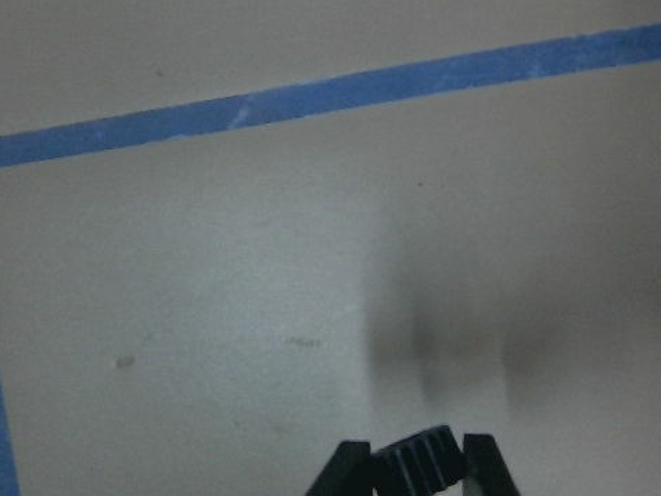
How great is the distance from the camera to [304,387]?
20.3 centimetres

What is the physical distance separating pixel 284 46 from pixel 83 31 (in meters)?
0.066

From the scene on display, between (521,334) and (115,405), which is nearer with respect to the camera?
(521,334)

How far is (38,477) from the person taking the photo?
224mm

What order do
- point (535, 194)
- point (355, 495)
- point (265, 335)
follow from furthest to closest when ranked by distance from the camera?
point (265, 335), point (535, 194), point (355, 495)

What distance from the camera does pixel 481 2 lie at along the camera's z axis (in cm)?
18.2

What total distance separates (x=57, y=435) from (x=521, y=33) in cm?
19.6

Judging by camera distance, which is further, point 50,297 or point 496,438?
point 50,297

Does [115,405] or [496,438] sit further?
[115,405]

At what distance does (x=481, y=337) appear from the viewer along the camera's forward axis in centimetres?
19.1

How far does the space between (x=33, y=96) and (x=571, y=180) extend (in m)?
0.170

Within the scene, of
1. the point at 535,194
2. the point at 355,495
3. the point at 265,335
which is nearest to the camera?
the point at 355,495

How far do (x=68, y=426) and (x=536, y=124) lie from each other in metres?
0.179

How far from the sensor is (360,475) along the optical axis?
145 mm

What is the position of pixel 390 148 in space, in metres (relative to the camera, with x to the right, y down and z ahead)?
(0.018, -0.030, 0.191)

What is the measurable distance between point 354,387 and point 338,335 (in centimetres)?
1.7

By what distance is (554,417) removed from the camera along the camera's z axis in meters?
0.188

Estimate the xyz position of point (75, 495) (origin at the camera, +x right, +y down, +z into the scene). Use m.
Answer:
(-0.086, 0.083, 0.222)

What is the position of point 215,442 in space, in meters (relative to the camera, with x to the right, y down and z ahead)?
(-0.037, 0.063, 0.210)

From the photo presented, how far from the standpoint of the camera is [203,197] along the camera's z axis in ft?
0.669

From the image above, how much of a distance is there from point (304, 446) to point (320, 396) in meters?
0.017

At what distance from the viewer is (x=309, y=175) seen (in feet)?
0.645

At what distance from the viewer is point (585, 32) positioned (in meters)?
0.177
